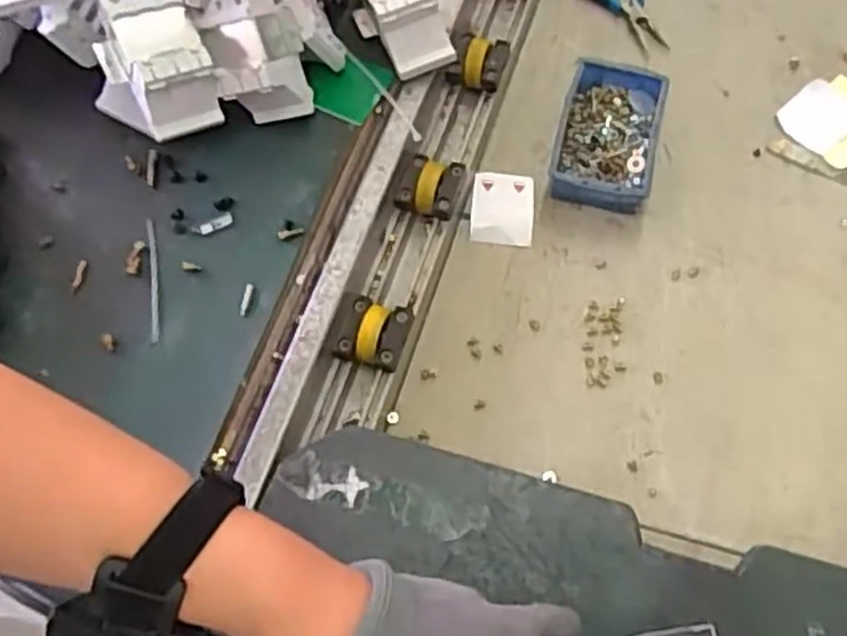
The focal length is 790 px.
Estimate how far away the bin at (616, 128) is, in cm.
77.2
